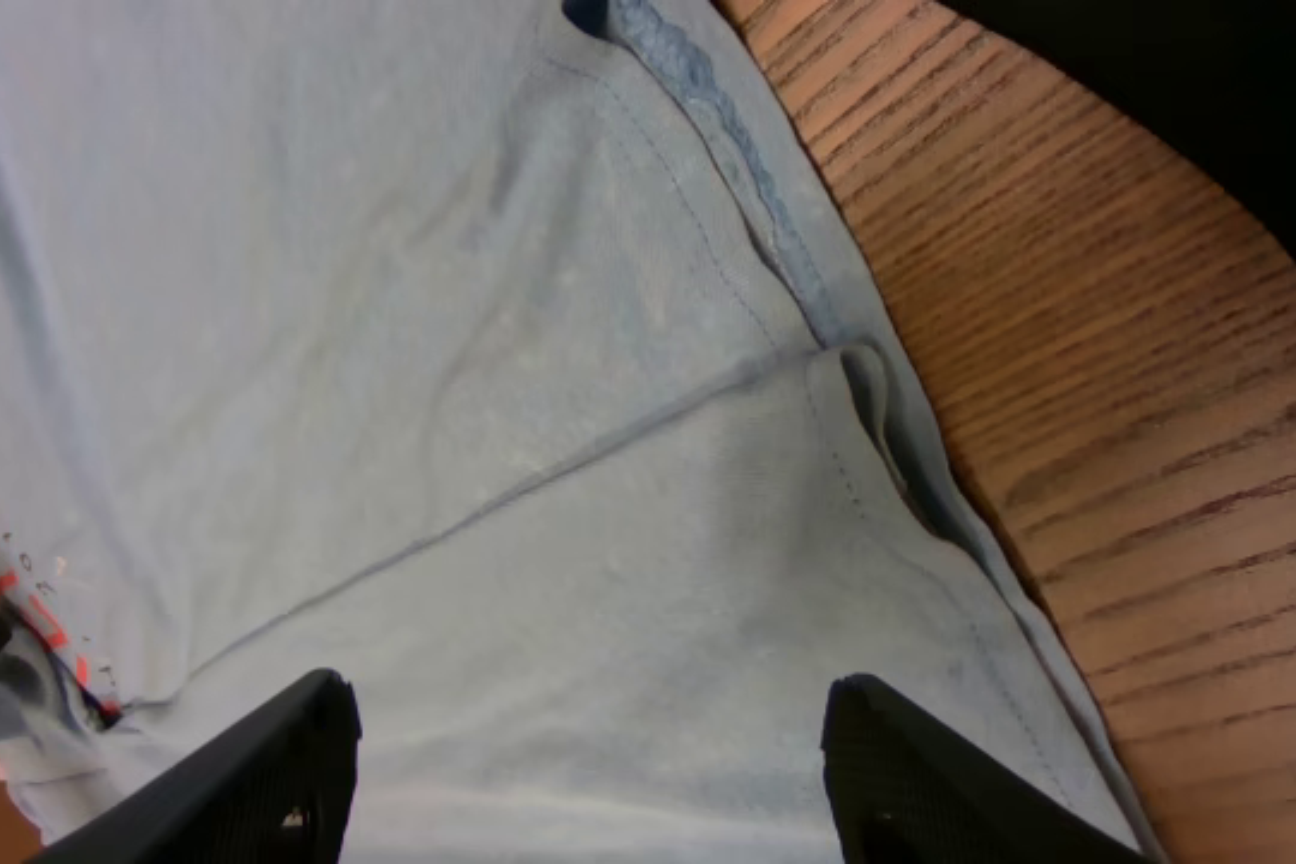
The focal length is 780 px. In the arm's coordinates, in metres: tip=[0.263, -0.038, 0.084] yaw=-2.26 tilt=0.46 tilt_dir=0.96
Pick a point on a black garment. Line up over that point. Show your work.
Black garment: pixel (1232, 73)
Going straight down, the gripper lands at: (780, 417)
Error right in the picture ≈ 0.059 m
Error up in the picture ≈ 0.071 m
Picture right, in the arm's axes = (cos(yaw), sin(yaw)) = (cos(-2.26), sin(-2.26)) = (-0.636, -0.772)
Picture up, in the arm's axes = (-sin(yaw), cos(yaw)) = (0.772, -0.636)
Move = error right * picture right + error up * picture up = 0.059 * (-0.636, -0.772) + 0.071 * (0.772, -0.636) = (0.017, -0.091) m
New position = tip + move = (0.263, -0.038) + (0.017, -0.091) = (0.280, -0.129) m
Distance to move = sqrt(0.017^2 + (-0.091)^2) = 0.093 m
Lined up already (within 0.02 m)? 0.093 >= 0.02, so no
